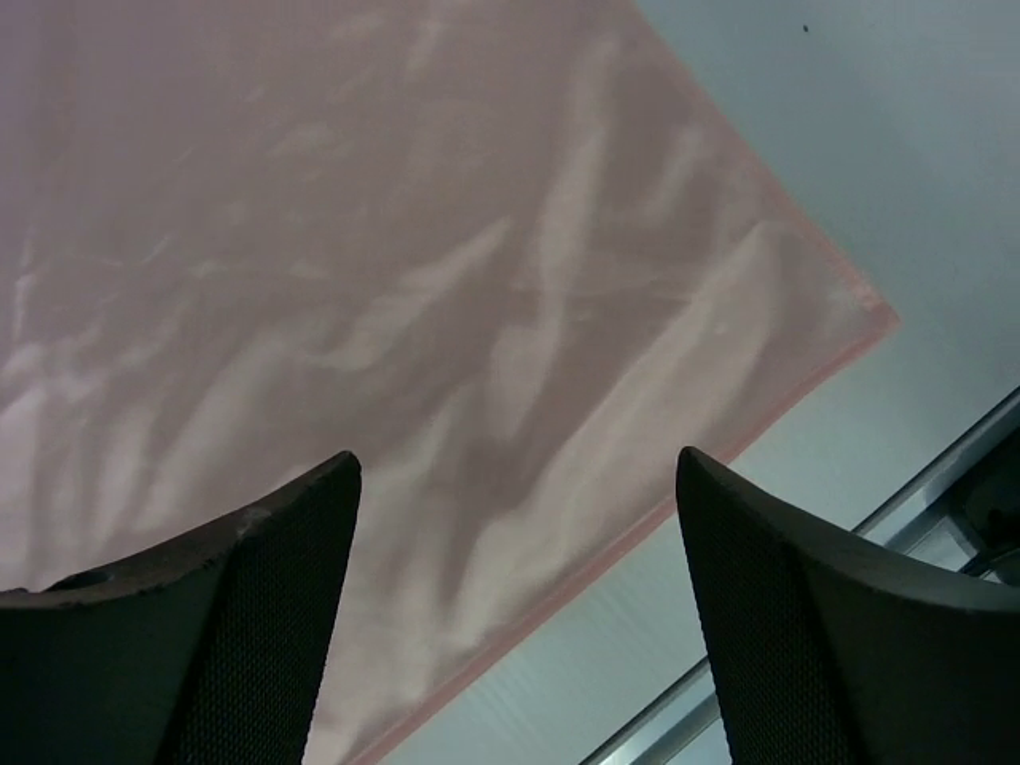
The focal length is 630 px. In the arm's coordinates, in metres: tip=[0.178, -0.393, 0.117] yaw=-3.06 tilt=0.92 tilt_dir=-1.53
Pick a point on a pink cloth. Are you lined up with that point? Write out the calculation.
Pink cloth: pixel (462, 243)
Where the gripper would land if lowered vertically: (503, 441)
Error right in the image ≈ -0.016 m
Error up in the image ≈ 0.080 m
Image right, in the arm's axes = (cos(yaw), sin(yaw)) = (cos(-3.06), sin(-3.06)) = (-0.997, -0.082)
Image up, in the arm's axes = (-sin(yaw), cos(yaw)) = (0.082, -0.997)
Move = error right · image right + error up · image up = -0.016 · (-0.997, -0.082) + 0.080 · (0.082, -0.997) = (0.023, -0.078) m
Target = tip + move = (0.178, -0.393) + (0.023, -0.078) = (0.201, -0.471) m
Length of the move = √(0.023² + (-0.078)²) = 0.081 m
Lined up (within 0.02 m)? 0.081 ≥ 0.02, so no
